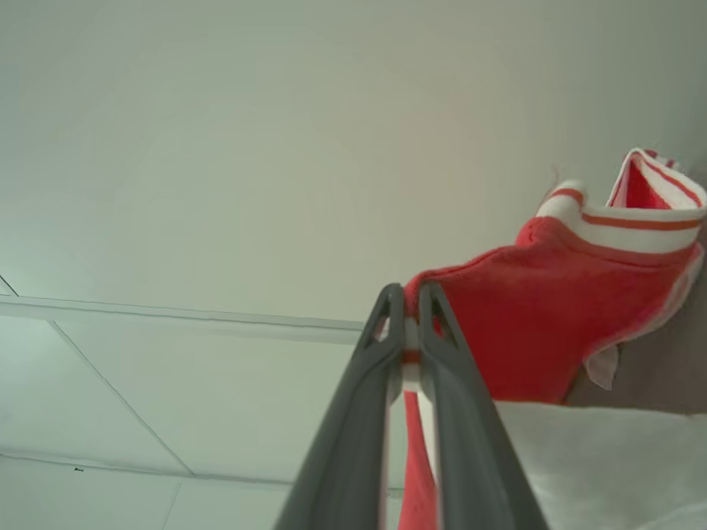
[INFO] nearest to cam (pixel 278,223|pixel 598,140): pixel 598,140
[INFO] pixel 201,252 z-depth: 57.3 cm
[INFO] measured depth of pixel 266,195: 48.6 cm
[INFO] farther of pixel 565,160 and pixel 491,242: pixel 491,242
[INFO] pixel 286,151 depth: 43.8 cm
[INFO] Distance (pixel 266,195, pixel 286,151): 7.2 cm
